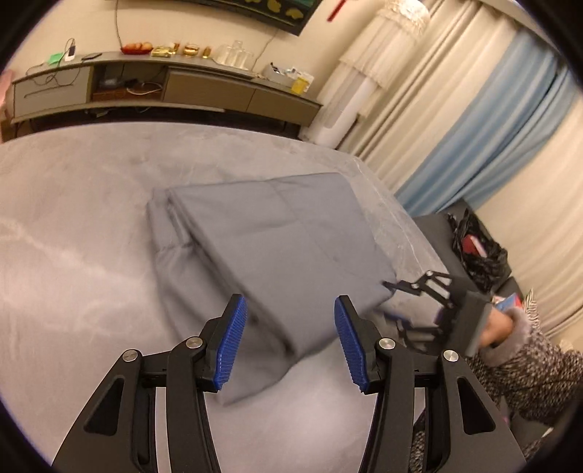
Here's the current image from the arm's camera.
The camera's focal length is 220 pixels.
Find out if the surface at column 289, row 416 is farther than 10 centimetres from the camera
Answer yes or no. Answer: Yes
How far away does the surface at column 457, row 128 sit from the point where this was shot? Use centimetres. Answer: Its depth is about 120.9 centimetres.
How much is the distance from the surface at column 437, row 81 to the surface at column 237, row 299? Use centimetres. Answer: Straight line: 206.1 centimetres.
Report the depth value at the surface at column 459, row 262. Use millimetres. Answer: Looks like 895 millimetres.
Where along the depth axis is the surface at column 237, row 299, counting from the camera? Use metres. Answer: It's about 0.107 metres away.
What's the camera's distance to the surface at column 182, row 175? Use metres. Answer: About 0.306 metres.
